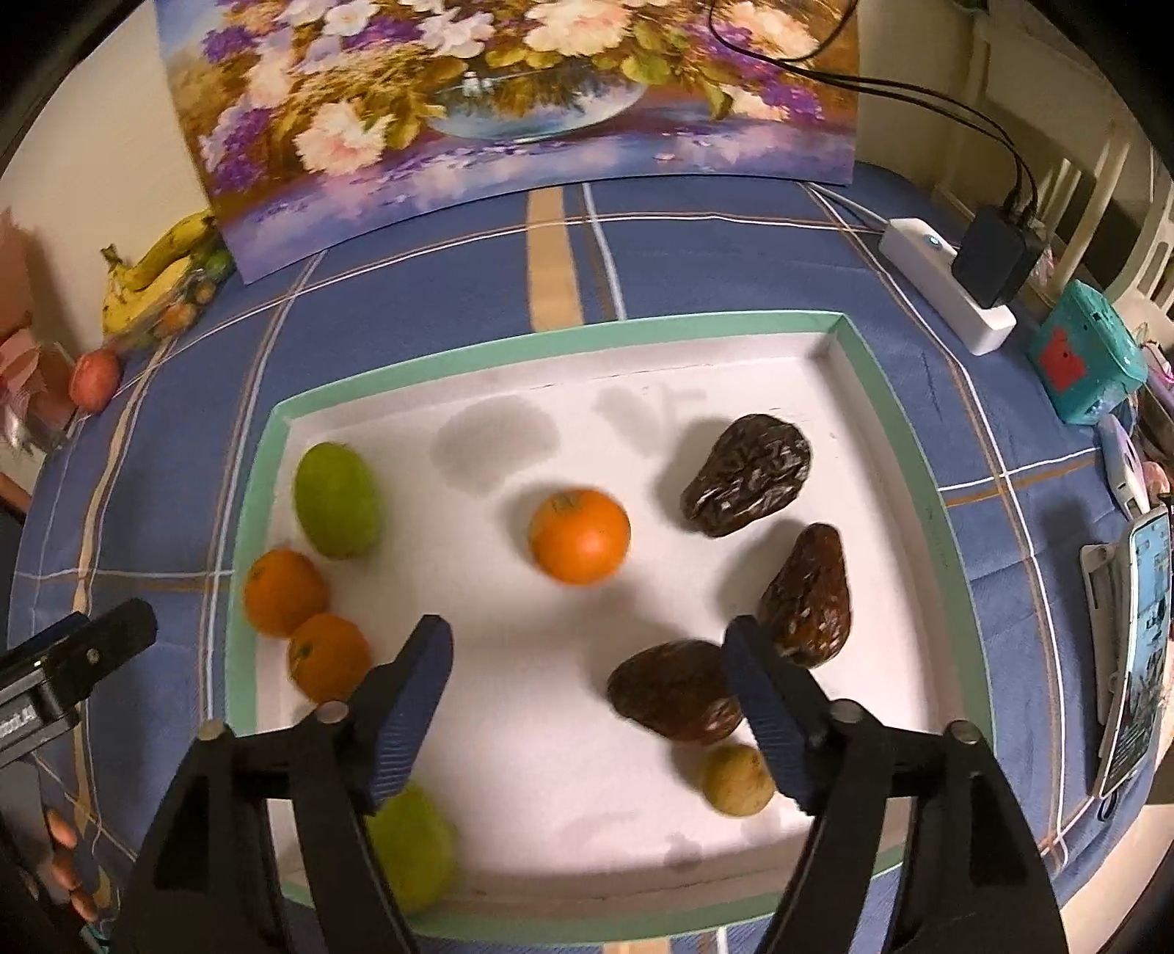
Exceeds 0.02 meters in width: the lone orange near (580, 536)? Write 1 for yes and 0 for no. 1
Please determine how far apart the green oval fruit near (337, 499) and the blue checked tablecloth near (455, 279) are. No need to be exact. Taking depth into account, the green oval fruit near (337, 499) and the blue checked tablecloth near (455, 279) are 0.17 meters apart.
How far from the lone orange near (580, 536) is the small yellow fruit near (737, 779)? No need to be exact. The straight-line distance between the small yellow fruit near (737, 779) and the lone orange near (580, 536) is 0.10 meters.
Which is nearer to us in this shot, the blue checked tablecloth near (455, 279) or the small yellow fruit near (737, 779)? In the comparison between the blue checked tablecloth near (455, 279) and the small yellow fruit near (737, 779), the closer to the camera is the small yellow fruit.
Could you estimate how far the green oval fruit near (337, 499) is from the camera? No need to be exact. Looking through the camera, the green oval fruit near (337, 499) is about 0.16 meters away.
